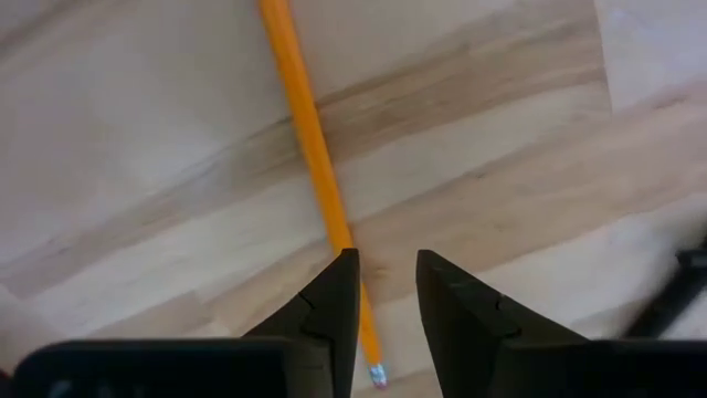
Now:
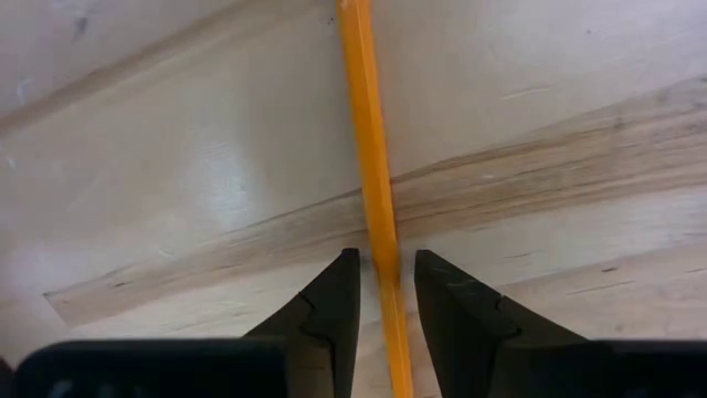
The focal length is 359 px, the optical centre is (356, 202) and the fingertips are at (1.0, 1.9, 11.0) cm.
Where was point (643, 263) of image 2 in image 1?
[506, 167]
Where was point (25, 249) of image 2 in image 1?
out of view
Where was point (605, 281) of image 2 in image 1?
[479, 186]
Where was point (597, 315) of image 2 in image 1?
[478, 217]
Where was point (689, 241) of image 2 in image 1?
[535, 143]
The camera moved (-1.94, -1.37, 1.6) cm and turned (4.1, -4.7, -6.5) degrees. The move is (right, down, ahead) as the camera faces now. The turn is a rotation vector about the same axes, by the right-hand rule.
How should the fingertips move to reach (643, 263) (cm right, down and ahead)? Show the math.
Match in image 1: (506, 167)
Lens distortion: small
Without the rotation = (506, 167) rotated by (-4.1, 4.7, 6.5) degrees = (543, 211)
Parallax in x = 543 - 643 = -100 px
Pixels from centre = 543 - 356 = 187 px
Depth = (focal length * move right - pixels from centre * move ahead) / parallax = (359 * (-1.94) - 187 * 1.6) / (-100) = (-696.46 - 299.2) / (-100) = -995.66 / (-100) = 10.0 cm
Right of the camera = (x - centre x) * depth / focal length = (643 - 356) * 10.0 / 359 = 8.0 cm
Down from the camera = (y - centre y) * depth / focal length = (263 - 202) * 10.0 / 359 = 1.7 cm
Offset = (right, down, depth) - fingertips = (8.0, 1.7, 10.0) - (1.0, 1.9, 11.0) = (7.0, -0.2, -1.0) cm
If I closed now, would that point be between the fingertips? no
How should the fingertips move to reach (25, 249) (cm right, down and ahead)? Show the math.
Match in image 1: out of view, so can't triangulate
Depth ~ 12.6 cm
Right of the camera ~ -11.8 cm
Down from the camera ~ 1.7 cm
Offset = (right, down, depth) - fingertips = (-11.8, 1.7, 12.6) - (1.0, 1.9, 11.0) = (-12.8, -0.2, 1.6) cm
If I closed now, would that point be between the fingertips? no
